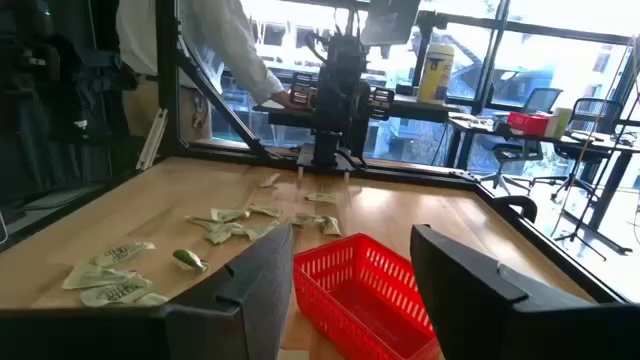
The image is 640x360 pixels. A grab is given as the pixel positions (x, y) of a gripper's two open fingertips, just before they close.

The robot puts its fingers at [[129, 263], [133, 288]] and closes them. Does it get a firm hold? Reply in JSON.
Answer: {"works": false, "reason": "misses"}

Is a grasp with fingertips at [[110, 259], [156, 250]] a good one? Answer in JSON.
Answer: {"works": false, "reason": "finger_hits_object"}

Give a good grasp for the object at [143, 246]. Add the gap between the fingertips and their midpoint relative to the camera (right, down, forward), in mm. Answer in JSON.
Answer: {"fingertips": [[114, 243], [144, 265]], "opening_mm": 66, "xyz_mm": [-234, 87, 383]}

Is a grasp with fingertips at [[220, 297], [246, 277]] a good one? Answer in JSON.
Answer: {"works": false, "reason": "misses"}

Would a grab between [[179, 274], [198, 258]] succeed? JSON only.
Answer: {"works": true}

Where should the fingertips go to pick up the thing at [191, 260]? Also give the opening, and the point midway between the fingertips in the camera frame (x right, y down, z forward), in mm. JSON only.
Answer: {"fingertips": [[164, 272], [214, 259]], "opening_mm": 57, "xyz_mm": [-157, 98, 377]}

